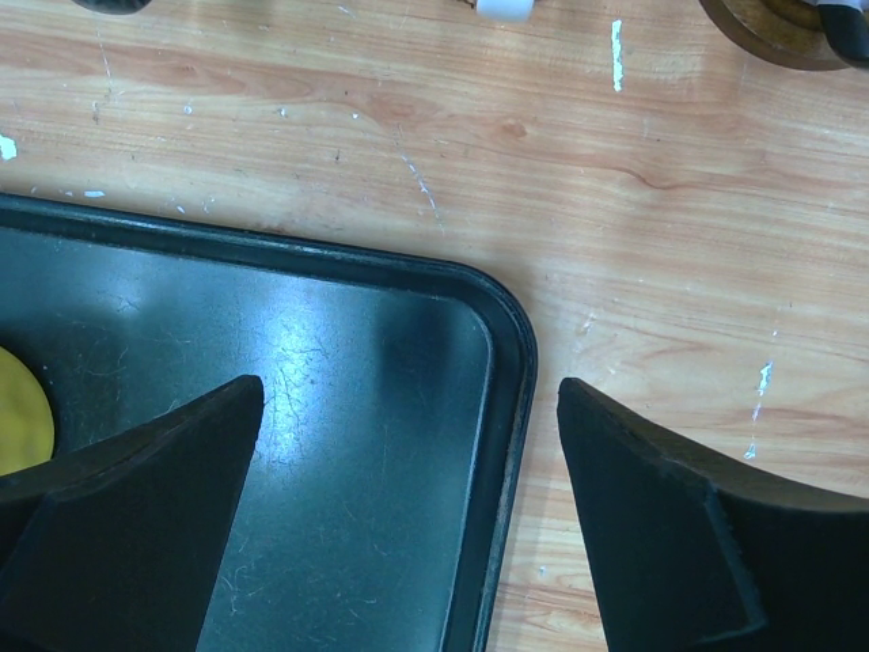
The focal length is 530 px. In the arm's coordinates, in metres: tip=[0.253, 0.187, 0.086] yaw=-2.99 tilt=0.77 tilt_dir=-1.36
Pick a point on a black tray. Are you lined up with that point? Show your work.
Black tray: pixel (394, 360)
Spot straight below the gripper: (424, 352)
Offset right in the picture ≈ -0.013 m
Offset up in the picture ≈ -0.003 m
Picture right, in the arm's axes = (cos(yaw), sin(yaw)) = (cos(-2.99), sin(-2.99)) = (-0.989, -0.151)
Picture up, in the arm's axes = (-sin(yaw), cos(yaw)) = (0.151, -0.989)
Move = offset right · picture right + offset up · picture up = -0.013 · (-0.989, -0.151) + (-0.003) · (0.151, -0.989) = (0.012, 0.005) m
Goal = tip + move = (0.253, 0.187) + (0.012, 0.005) = (0.265, 0.192) m
Length of the move = √(0.012² + 0.005²) = 0.013 m
Lined up (within 0.02 m)? 0.013 < 0.02, so yes
